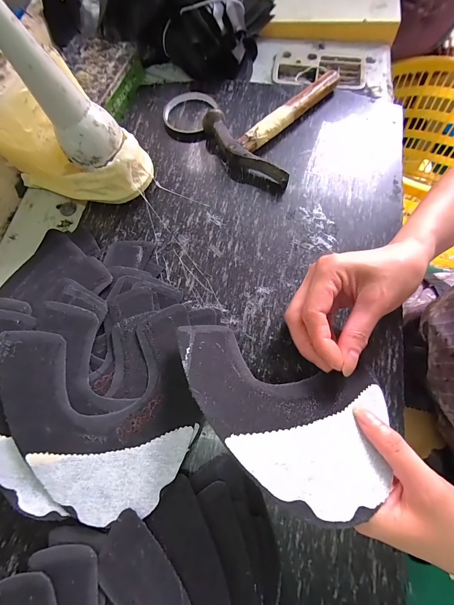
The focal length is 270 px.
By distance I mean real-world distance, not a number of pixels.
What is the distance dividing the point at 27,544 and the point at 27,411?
4.73 inches

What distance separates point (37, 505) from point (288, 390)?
0.758ft

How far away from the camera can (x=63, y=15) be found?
17.66 inches

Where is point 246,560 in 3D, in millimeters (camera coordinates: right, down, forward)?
(15, 201, 213)

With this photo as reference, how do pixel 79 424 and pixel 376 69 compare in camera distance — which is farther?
pixel 376 69

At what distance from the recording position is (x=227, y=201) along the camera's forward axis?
35.1cm

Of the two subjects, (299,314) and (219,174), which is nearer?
(299,314)

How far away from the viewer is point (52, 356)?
0.251 meters

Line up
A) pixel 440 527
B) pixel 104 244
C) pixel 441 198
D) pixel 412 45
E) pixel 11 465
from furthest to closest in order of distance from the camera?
pixel 412 45, pixel 104 244, pixel 441 198, pixel 11 465, pixel 440 527

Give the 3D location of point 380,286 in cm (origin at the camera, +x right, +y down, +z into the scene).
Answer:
(11.3, -1.1, 20.1)

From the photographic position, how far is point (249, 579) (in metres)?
0.207

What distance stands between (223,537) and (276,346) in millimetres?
167

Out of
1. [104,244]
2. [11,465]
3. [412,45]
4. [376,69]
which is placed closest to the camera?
[11,465]

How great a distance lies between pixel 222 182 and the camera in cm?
36.2

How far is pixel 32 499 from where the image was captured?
0.230 meters

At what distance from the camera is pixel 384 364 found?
0.277 meters

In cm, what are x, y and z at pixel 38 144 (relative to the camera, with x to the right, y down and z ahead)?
(-21.2, -17.8, 30.8)

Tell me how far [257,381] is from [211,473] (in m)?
0.105

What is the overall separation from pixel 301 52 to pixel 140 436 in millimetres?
638

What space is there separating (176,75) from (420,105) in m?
0.844

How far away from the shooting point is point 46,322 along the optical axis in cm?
25.9

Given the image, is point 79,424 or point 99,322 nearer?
point 79,424

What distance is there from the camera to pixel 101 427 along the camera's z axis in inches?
9.57
